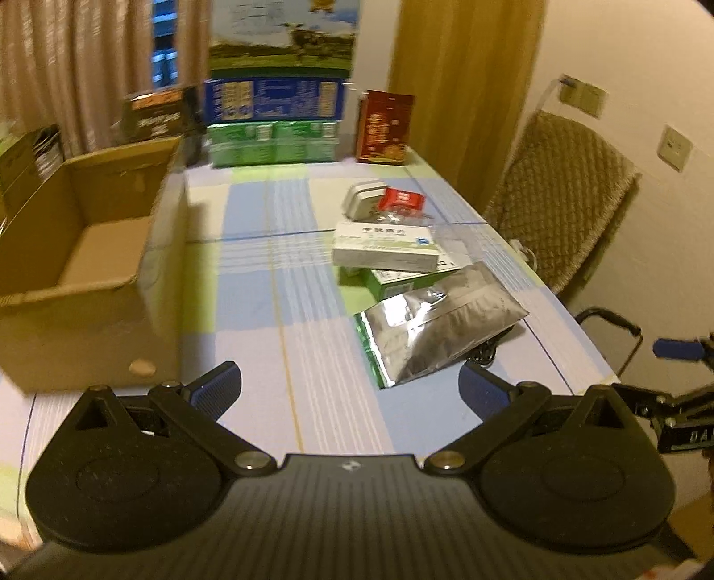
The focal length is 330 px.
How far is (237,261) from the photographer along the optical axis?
1.409 ft

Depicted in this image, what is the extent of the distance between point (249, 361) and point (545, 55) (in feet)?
3.92

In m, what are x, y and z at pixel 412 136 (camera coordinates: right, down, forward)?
(0.187, -0.444, 0.943)

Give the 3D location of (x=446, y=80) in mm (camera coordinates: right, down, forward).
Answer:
(282, -596, 829)

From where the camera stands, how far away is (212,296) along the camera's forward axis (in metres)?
0.38

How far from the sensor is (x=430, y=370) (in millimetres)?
322

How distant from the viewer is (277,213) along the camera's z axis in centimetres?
52.4

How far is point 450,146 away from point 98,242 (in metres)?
1.01

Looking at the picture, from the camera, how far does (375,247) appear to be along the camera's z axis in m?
0.38

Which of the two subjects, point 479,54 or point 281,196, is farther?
point 479,54

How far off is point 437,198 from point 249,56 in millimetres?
459

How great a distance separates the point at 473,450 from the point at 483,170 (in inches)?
48.30

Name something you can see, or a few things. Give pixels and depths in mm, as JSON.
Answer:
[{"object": "red packet", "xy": [402, 200], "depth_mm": 480}, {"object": "open cardboard box", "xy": [89, 250], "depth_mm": 399}, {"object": "green box", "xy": [402, 279], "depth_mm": 386}, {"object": "small metal tin", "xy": [364, 201], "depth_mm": 495}]

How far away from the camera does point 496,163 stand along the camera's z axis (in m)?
1.10

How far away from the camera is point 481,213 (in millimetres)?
1235

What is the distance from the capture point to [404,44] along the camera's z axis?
2.366 ft

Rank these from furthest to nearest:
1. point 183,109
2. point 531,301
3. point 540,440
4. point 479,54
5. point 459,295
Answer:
point 479,54
point 183,109
point 531,301
point 459,295
point 540,440

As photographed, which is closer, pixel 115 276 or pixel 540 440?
pixel 540 440
